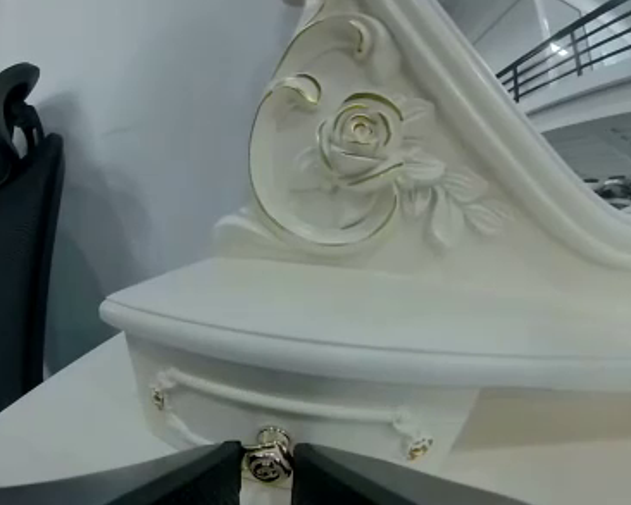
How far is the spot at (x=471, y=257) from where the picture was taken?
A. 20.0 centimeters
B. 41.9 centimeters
A. 20.0 centimeters
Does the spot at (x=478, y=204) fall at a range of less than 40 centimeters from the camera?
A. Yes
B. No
A. Yes
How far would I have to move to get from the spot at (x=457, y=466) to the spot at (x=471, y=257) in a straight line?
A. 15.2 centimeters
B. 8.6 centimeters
A. 15.2 centimeters
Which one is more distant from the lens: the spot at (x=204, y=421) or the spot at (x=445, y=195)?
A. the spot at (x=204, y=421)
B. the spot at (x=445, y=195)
B. the spot at (x=445, y=195)
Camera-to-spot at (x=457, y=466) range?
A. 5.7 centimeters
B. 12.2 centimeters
B. 12.2 centimeters
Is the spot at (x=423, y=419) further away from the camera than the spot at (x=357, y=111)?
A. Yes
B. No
B. No
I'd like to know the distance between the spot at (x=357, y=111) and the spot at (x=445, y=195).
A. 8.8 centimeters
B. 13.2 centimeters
A. 8.8 centimeters
